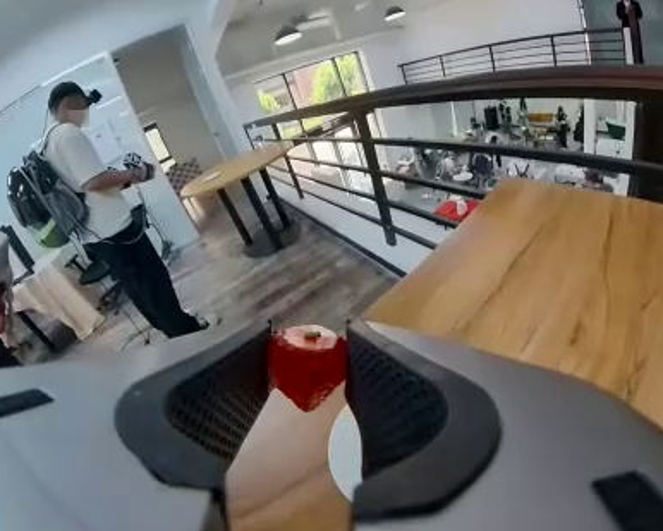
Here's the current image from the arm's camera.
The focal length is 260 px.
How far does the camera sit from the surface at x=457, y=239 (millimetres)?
About 458 mm
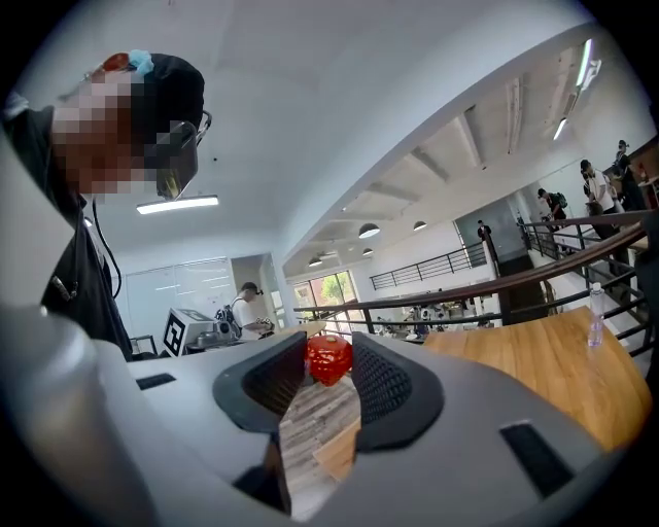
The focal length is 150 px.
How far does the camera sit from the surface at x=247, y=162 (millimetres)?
About 1905 mm
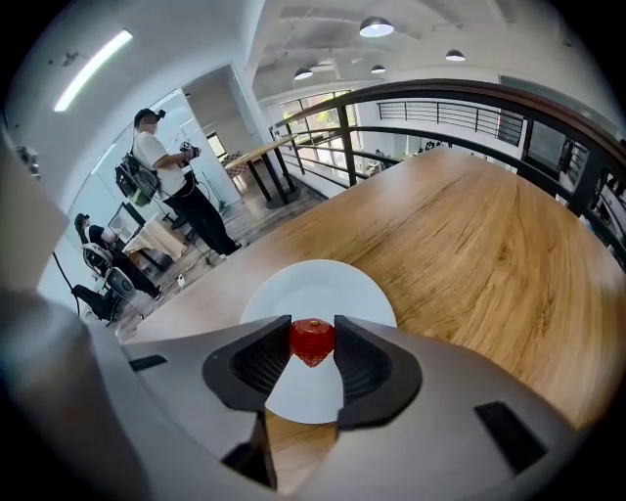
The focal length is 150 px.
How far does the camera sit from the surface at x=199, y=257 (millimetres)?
About 1750 mm
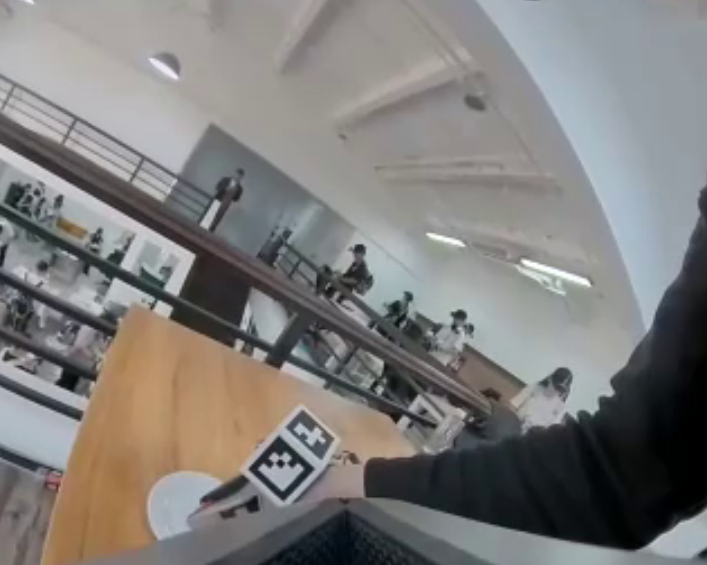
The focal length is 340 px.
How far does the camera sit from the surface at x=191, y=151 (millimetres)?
About 4901 mm
